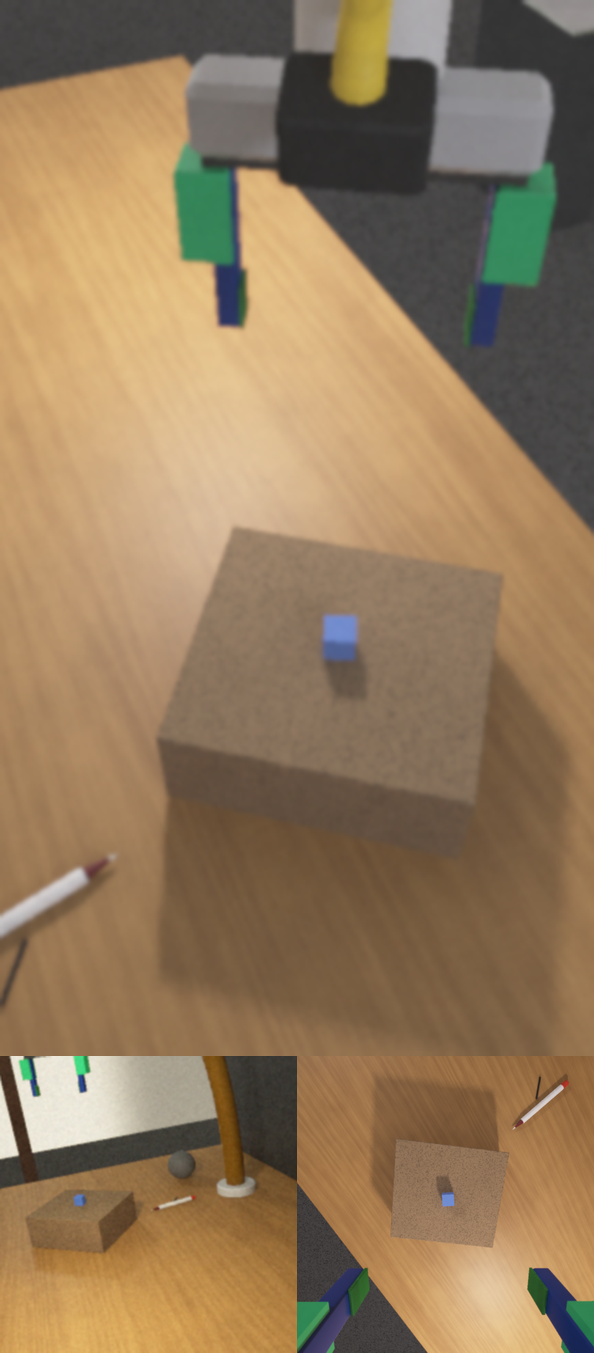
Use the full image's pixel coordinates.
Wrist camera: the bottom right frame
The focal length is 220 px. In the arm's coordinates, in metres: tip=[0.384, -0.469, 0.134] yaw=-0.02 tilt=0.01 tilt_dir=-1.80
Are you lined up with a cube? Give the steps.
Cube: pixel (448, 1199)
Where the gripper would land: (449, 1199)
Gap right in the picture: about -0.002 m
Gap up in the picture: about 0.001 m
Picture right, in the arm's axes = (cos(yaw), sin(yaw)) = (cos(-0.02), sin(-0.02)) = (1.000, -0.020)
Picture up, in the arm's axes = (-sin(yaw), cos(yaw)) = (0.020, 1.000)
Move = gap right * picture right + gap up * picture up = -0.002 * (1.000, -0.020) + 0.001 * (0.020, 1.000) = (-0.002, 0.001) m
Goal = tip + move = (0.384, -0.469) + (-0.002, 0.001) = (0.382, -0.468) m
Length of the move = sqrt((-0.002)^2 + 0.001^2) = 0.002 m
Lined up (within 0.02 m)? 0.002 < 0.02, so yes
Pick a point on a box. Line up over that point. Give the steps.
Box: pixel (444, 1175)
Where the gripper would land: (449, 1199)
Gap right in the picture: about -0.008 m
Gap up in the picture: about 0.035 m
Picture right, in the arm's axes = (cos(yaw), sin(yaw)) = (cos(-0.02), sin(-0.02)) = (1.000, -0.020)
Picture up, in the arm's axes = (-sin(yaw), cos(yaw)) = (0.020, 1.000)
Move = gap right * picture right + gap up * picture up = -0.008 * (1.000, -0.020) + 0.035 * (0.020, 1.000) = (-0.007, 0.035) m
Goal = tip + move = (0.384, -0.469) + (-0.007, 0.035) = (0.377, -0.434) m
Length of the move = sqrt((-0.007)^2 + 0.035^2) = 0.036 m
Lined up before moving (within 0.02 m)? 0.036 >= 0.02, so no
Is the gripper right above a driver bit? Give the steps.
Driver bit: pixel (538, 1087)
Where the gripper would land: (449, 1199)
Gap right in the picture: about 0.150 m
Gap up in the picture: about 0.176 m
Picture right, in the arm's axes = (cos(yaw), sin(yaw)) = (cos(-0.02), sin(-0.02)) = (1.000, -0.020)
Picture up, in the arm's axes = (-sin(yaw), cos(yaw)) = (0.020, 1.000)
Move = gap right * picture right + gap up * picture up = 0.150 * (1.000, -0.020) + 0.176 * (0.020, 1.000) = (0.154, 0.173) m
Goal = tip + move = (0.384, -0.469) + (0.154, 0.173) = (0.538, -0.296) m
Length of the move = sqrt(0.154^2 + 0.173^2) = 0.232 m
Lined up (within 0.02 m)? 0.232 >= 0.02, so no
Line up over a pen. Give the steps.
Pen: pixel (542, 1103)
Where the gripper would land: (449, 1199)
Gap right in the picture: about 0.157 m
Gap up in the picture: about 0.150 m
Picture right, in the arm's axes = (cos(yaw), sin(yaw)) = (cos(-0.02), sin(-0.02)) = (1.000, -0.020)
Picture up, in the arm's axes = (-sin(yaw), cos(yaw)) = (0.020, 1.000)
Move = gap right * picture right + gap up * picture up = 0.157 * (1.000, -0.020) + 0.150 * (0.020, 1.000) = (0.160, 0.147) m
Goal = tip + move = (0.384, -0.469) + (0.160, 0.147) = (0.544, -0.322) m
Length of the move = sqrt(0.160^2 + 0.147^2) = 0.217 m
Lined up before moving (within 0.02 m)? 0.217 >= 0.02, so no
